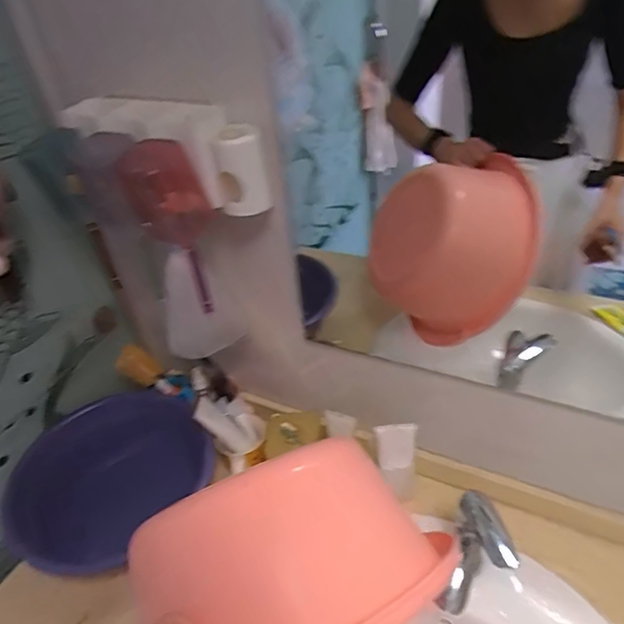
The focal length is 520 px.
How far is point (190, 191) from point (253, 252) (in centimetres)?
13.2

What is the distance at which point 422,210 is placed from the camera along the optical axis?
96.4 centimetres

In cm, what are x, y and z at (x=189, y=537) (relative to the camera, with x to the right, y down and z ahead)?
(-10.7, 19.6, 45.0)

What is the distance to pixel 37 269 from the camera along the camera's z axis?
32.69 inches

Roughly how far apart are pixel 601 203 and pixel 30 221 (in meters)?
1.017

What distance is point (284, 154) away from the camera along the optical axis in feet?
4.695

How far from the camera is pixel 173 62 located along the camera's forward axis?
64.9 cm

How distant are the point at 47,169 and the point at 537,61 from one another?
969 millimetres

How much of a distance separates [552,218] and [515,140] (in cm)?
21.6

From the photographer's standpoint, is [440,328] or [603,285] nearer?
[440,328]

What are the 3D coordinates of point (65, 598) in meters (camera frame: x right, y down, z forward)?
(-0.364, 0.424, 0.766)

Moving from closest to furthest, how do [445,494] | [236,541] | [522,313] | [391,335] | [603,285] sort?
1. [236,541]
2. [445,494]
3. [522,313]
4. [391,335]
5. [603,285]

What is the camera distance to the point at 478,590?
738 mm

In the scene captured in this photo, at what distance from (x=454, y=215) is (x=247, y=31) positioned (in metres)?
0.433

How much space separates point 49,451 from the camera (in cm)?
89.3

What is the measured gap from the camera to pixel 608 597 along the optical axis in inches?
28.52

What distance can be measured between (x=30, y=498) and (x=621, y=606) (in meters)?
0.912

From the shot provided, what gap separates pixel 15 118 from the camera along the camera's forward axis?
2.402 feet

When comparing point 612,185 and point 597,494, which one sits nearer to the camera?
point 597,494

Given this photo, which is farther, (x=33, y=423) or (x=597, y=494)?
(x=33, y=423)

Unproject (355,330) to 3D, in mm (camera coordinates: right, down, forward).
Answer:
(106, 45, 1275)

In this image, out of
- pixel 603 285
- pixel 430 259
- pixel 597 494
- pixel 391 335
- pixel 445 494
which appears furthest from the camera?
pixel 603 285

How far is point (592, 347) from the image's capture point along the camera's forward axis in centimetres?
102.1
